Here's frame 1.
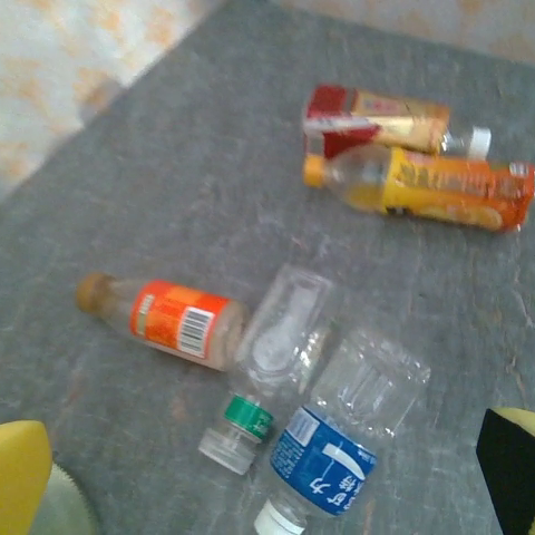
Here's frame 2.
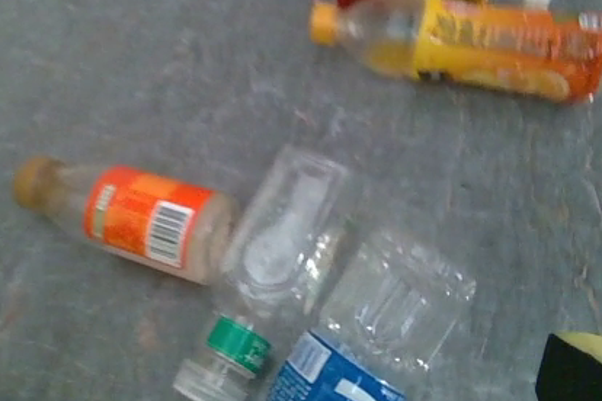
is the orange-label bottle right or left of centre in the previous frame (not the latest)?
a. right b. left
b. left
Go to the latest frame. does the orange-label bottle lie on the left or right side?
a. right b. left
b. left
